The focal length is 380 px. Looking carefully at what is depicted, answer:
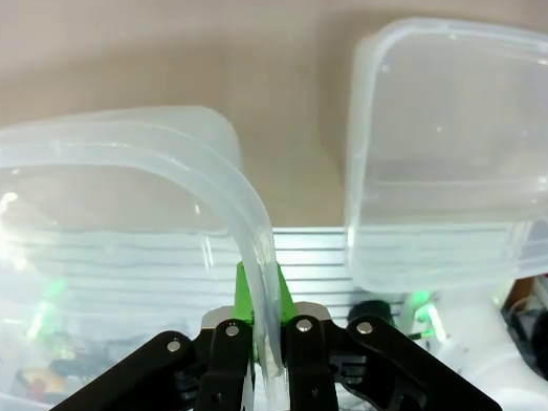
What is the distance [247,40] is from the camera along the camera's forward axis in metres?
0.285

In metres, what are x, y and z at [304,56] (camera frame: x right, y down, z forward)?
(0.026, -0.122, 0.294)

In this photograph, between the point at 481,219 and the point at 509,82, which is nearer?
the point at 509,82

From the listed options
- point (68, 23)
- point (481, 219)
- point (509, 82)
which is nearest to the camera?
point (68, 23)

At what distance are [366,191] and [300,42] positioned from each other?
15.3 cm

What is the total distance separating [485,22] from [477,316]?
0.488m

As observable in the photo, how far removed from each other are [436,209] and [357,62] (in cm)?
17.7

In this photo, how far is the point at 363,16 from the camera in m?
0.279

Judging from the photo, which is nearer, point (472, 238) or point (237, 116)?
point (237, 116)

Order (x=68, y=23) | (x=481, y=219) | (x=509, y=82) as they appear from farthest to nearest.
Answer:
(x=481, y=219) → (x=509, y=82) → (x=68, y=23)

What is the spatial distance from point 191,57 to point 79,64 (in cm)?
10.0

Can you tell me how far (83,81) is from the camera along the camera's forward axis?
28.9 cm

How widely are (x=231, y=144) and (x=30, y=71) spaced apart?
0.198 metres

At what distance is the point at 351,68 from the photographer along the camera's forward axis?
0.301 m

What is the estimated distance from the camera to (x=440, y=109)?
1.058ft

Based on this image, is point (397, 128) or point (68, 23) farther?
point (397, 128)

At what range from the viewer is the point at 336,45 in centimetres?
29.0

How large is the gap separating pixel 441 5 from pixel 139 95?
27.3 centimetres

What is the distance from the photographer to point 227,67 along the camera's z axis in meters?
0.295

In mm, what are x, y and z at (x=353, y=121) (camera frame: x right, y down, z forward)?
(71, -74, 325)

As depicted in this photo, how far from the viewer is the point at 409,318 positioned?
646 mm

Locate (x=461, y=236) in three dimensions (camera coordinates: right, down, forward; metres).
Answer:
(0.214, 0.036, 0.397)

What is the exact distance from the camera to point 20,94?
28.8cm
